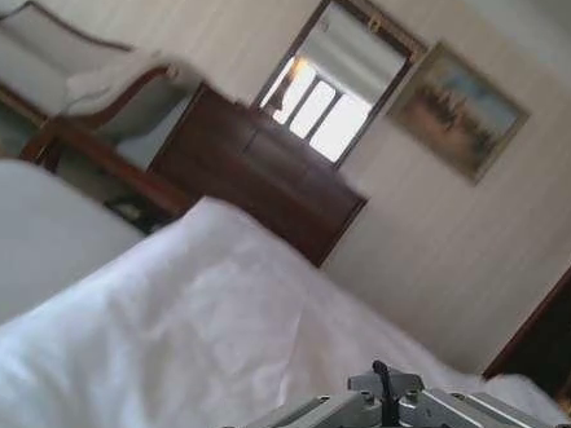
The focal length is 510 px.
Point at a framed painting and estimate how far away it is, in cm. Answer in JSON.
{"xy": [464, 118], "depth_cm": 347.3}
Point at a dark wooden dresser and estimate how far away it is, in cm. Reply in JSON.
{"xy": [225, 150], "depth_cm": 295.6}
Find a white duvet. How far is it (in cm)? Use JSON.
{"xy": [79, 414], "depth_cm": 46.3}
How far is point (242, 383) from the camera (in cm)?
70.5
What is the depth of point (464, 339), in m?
3.834
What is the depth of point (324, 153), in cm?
342.4
